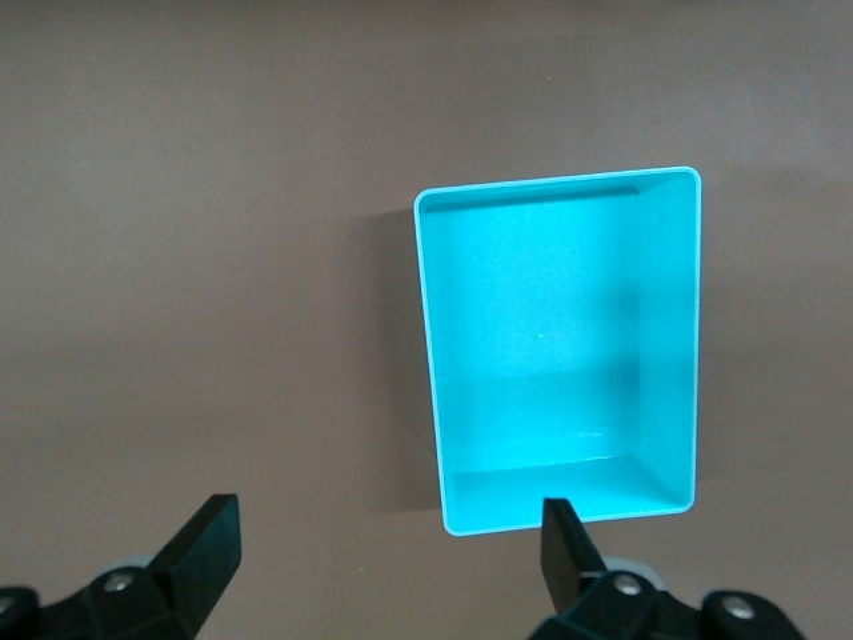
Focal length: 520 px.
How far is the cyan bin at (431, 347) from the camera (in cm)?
49.7
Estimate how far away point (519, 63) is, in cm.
49.9
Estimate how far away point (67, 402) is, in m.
0.550
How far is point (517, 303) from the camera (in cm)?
54.2
